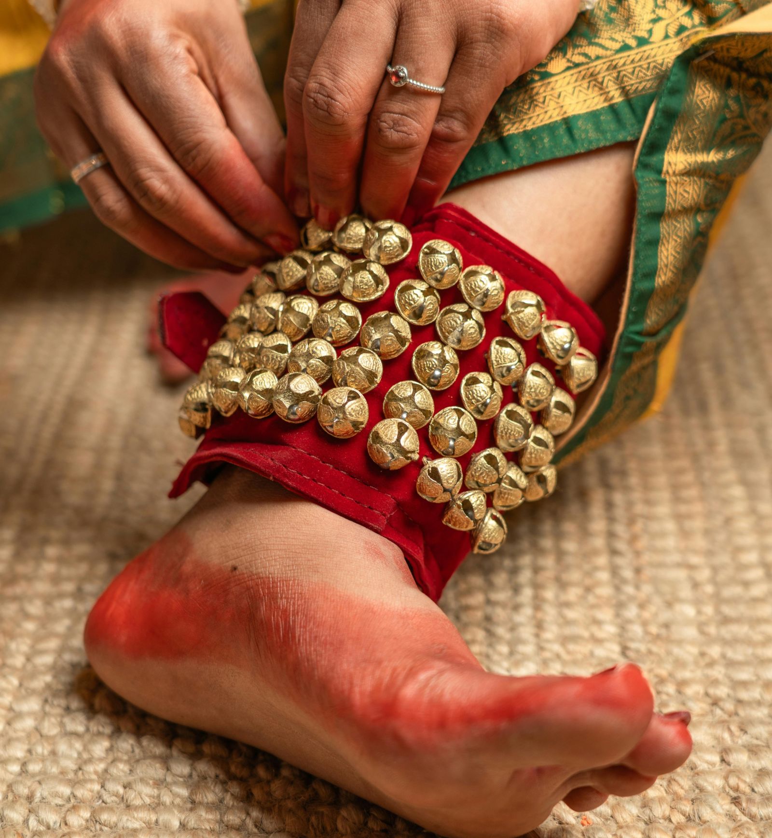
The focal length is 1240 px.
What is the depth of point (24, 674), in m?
0.436
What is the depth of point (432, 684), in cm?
34.0
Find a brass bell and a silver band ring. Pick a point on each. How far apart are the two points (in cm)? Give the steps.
Brass bell: pixel (342, 412), depth ≈ 39.3 cm
Silver band ring: pixel (406, 79), depth ≈ 39.9 cm
Difference across the image ≈ 11.0 cm
Depth difference = 39.9 - 39.3 = 0.6 cm
Distance = sqrt(difference across the image^2 + depth difference^2) = sqrt(11.0^2 + 0.6^2) = 11.0 cm
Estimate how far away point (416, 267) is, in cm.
41.4
